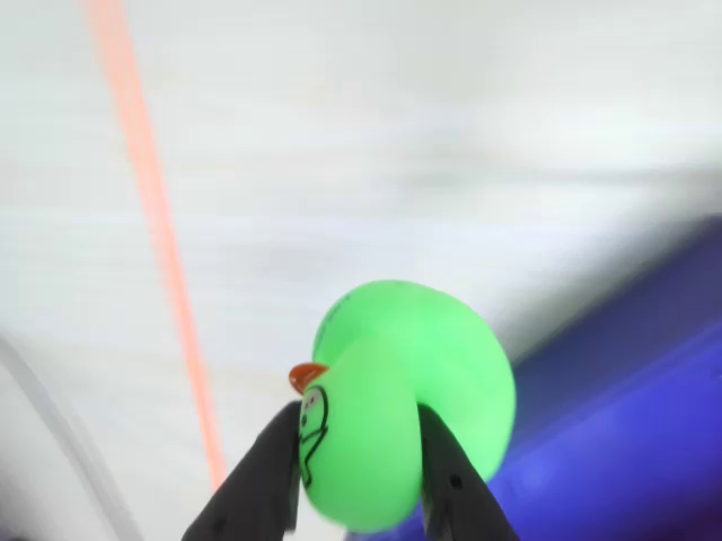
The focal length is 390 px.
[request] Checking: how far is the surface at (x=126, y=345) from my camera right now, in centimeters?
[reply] Roughly 27.3 cm.
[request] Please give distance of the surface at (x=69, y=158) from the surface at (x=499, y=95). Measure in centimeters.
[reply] Roughly 24.9 cm in a straight line.
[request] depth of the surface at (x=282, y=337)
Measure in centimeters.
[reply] I'd estimate 23.0 cm.
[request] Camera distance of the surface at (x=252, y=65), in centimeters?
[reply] Roughly 19.7 cm from the viewpoint.
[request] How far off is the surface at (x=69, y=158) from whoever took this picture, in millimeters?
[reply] Depth: 247 mm.
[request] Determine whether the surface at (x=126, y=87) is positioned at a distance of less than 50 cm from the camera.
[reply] Yep.
